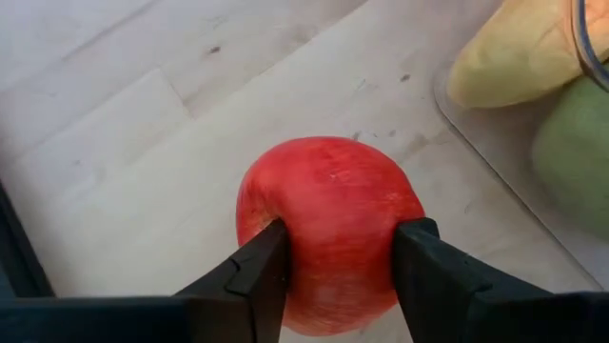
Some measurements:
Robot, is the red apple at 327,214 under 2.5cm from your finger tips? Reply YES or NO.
YES.

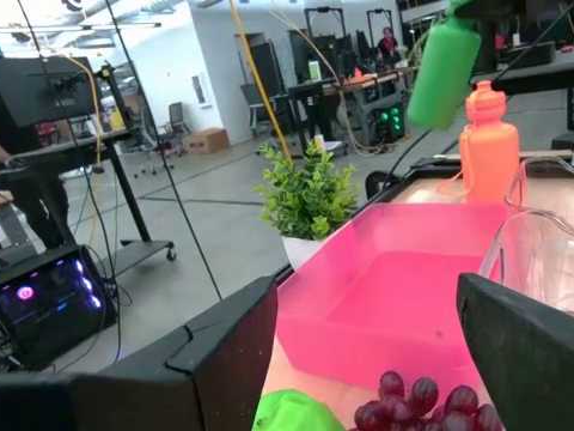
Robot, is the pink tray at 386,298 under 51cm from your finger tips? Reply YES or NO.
YES.

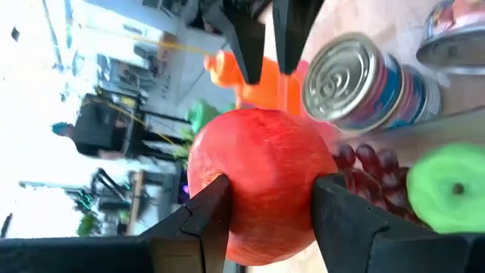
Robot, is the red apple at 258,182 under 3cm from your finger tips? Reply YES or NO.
YES.

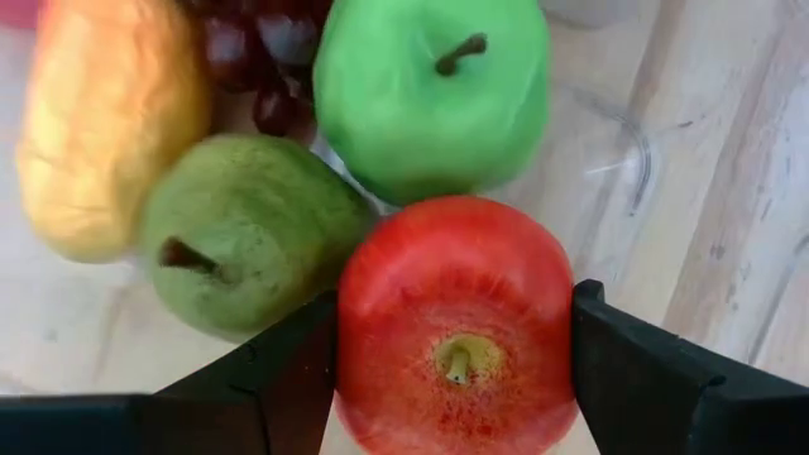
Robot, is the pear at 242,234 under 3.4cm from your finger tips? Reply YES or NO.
NO.

